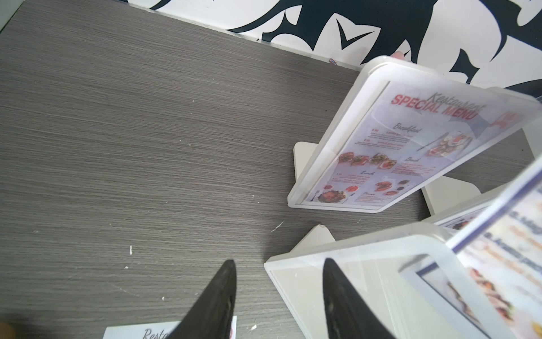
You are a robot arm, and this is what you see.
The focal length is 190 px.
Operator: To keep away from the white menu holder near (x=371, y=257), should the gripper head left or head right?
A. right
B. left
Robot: B
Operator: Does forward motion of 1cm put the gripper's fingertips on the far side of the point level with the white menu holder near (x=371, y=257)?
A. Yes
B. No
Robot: B
